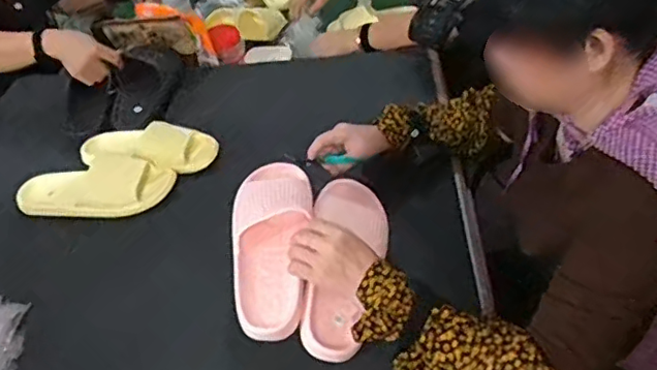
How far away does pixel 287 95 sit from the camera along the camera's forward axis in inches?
56.84

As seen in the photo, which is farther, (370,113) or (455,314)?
(370,113)

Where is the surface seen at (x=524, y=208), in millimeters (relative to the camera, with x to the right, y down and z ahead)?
(283, 34, 889)

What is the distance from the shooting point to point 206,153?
1108mm

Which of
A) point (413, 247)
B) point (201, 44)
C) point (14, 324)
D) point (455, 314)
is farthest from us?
point (201, 44)

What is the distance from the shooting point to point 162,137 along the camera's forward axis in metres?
1.097

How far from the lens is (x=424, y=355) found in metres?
0.687

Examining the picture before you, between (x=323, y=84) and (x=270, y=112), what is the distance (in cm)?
14.4

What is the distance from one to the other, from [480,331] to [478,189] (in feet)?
1.235

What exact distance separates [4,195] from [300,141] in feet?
2.183

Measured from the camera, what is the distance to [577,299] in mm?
661

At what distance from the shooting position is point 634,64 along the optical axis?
66.2 cm

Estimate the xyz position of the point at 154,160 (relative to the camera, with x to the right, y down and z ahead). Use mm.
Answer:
(-305, -43, 1079)

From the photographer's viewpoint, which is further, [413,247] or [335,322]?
[413,247]

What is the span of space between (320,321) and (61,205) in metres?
0.526

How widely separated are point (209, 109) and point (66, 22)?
30.95 inches

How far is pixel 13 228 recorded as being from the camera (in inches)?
41.48

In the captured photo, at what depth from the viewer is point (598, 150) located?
0.706m

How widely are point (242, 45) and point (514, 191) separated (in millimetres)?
820

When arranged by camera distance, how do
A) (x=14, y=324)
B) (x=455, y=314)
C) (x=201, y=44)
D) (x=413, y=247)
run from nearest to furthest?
(x=455, y=314) < (x=14, y=324) < (x=413, y=247) < (x=201, y=44)

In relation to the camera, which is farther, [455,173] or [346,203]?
[455,173]

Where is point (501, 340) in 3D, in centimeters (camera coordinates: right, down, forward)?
(19.1, 17.2, 68.0)

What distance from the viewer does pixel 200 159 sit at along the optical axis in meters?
1.102
